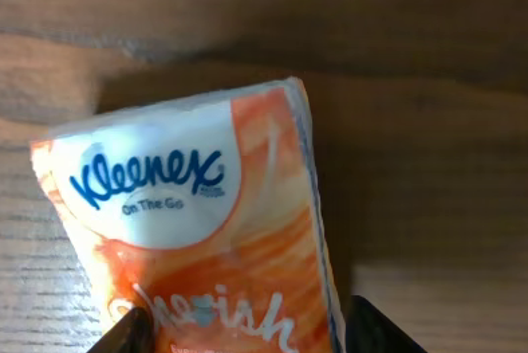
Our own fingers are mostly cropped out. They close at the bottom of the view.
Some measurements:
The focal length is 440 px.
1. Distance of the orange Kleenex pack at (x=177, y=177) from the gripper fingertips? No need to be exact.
Around 4 cm, I'd say.
